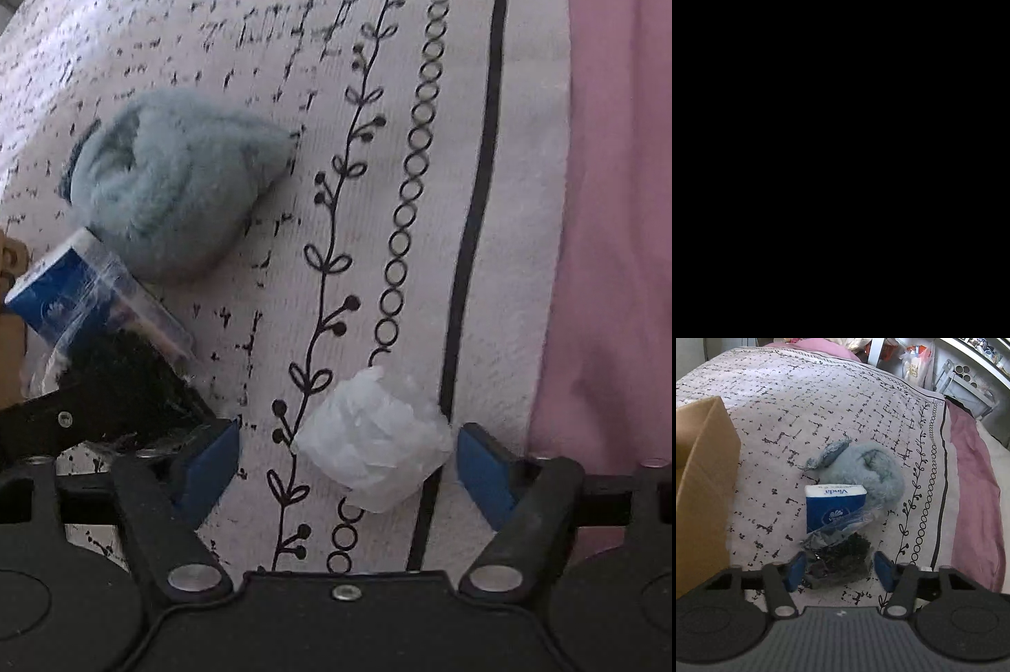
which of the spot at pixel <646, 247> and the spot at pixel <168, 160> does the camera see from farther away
Probably the spot at pixel <168, 160>.

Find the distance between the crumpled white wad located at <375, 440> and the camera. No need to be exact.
Close to 14 cm.

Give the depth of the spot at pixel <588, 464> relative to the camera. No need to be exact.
I'd say 13 cm.

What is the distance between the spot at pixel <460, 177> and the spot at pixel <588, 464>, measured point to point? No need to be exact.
Roughly 11 cm.

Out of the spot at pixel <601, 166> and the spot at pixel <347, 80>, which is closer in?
The spot at pixel <601, 166> is the nearer one.

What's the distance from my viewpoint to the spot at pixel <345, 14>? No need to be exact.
Depth: 23 cm.

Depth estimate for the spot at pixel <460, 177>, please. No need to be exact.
Estimated at 19 cm.

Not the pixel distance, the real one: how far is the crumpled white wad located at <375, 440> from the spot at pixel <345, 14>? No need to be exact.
That's roughly 21 cm.

